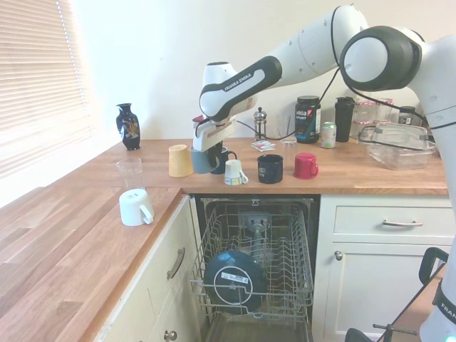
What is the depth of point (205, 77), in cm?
82.5
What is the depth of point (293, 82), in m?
0.64
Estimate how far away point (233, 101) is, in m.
0.69
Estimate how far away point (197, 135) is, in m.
0.86
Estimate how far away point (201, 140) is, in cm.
85.9
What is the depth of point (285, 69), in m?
0.61
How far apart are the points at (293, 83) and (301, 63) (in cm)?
5.4
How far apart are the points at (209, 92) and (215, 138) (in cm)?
21.9
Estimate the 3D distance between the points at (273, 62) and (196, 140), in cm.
36.1
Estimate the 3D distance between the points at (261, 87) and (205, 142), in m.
0.30
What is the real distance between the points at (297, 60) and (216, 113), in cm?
24.0
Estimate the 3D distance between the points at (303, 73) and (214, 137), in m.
0.38
